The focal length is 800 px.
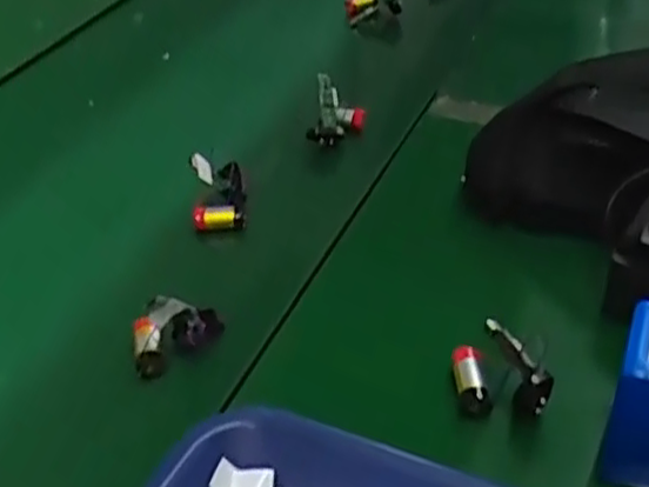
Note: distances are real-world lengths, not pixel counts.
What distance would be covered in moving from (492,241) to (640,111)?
0.142 meters

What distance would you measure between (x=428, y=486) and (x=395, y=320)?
0.494 feet

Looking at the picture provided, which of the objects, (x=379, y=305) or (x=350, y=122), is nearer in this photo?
(x=379, y=305)

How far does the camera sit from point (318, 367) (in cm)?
55.1

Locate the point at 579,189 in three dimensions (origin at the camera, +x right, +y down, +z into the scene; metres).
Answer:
(0.170, -0.036, 0.535)

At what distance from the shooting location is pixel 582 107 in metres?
0.572

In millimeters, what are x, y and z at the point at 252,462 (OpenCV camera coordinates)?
(-35, 105, 385)

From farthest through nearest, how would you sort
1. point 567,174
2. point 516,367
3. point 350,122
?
point 350,122 → point 567,174 → point 516,367

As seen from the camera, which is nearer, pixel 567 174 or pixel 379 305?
pixel 379 305

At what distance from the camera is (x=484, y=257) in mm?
526

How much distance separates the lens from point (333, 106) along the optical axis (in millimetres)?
626

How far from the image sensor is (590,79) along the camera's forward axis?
0.558m

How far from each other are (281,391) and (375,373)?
0.078 metres

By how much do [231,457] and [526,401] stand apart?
0.149m

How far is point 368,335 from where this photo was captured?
0.511 m

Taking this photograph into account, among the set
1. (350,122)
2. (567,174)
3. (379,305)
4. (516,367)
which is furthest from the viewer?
(350,122)

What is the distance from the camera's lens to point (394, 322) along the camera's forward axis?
19.52 inches

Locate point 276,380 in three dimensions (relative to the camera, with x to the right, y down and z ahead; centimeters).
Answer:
(-3.4, 9.8, 57.2)

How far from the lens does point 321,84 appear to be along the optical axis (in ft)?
2.027

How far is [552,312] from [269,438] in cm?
23.1

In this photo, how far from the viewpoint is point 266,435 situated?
38.2 centimetres

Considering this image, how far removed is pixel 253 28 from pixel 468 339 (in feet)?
1.131

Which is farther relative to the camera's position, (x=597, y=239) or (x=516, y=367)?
(x=597, y=239)
